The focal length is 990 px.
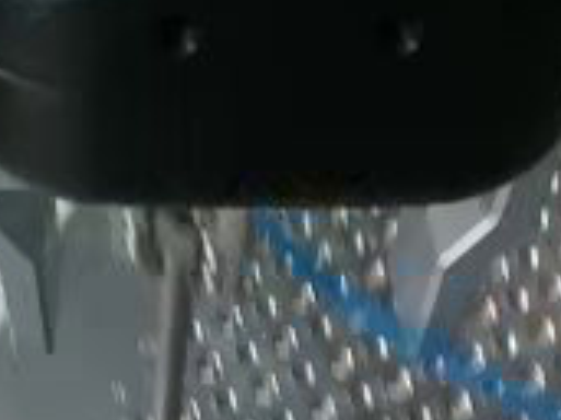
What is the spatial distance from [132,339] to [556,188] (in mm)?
177

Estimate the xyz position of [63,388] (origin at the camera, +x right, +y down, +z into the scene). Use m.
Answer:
(-0.071, 0.059, 0.320)

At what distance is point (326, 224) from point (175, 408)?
121mm

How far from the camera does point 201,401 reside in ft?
1.061

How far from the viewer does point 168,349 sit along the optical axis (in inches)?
9.97

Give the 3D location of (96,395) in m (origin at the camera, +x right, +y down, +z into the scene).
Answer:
(-0.060, 0.061, 0.320)

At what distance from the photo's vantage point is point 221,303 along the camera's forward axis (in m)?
0.349

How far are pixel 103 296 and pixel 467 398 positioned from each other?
0.128m

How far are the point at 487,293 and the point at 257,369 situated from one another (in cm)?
9.0

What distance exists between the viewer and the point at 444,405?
33.5 centimetres

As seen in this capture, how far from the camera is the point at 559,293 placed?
0.372 metres

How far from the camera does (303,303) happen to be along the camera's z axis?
35.3 cm

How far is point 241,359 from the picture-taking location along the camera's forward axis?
0.336m

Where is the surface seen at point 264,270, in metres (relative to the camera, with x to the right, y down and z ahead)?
(-0.006, 0.022, 0.360)

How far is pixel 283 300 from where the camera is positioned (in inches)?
13.90

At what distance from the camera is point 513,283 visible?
37.0cm
